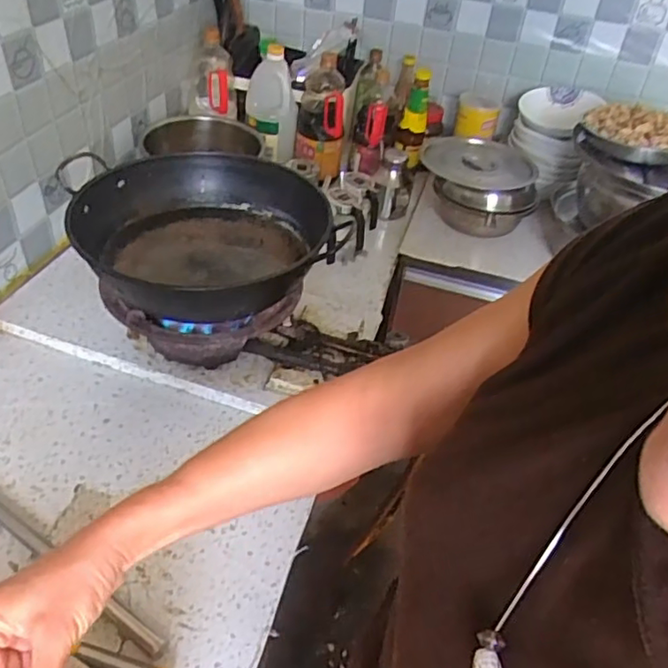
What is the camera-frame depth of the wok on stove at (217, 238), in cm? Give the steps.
Edges: (69, 242), (344, 242)
Real span across the line of sight ≈ 40.3 cm
Span in pixels = 344 − 69 = 275 px
Focal length ≈ 600 px
Distance = focal length × real span ÷ span in pixels = 600 × 40.3 ÷ 275 = 87.9 cm
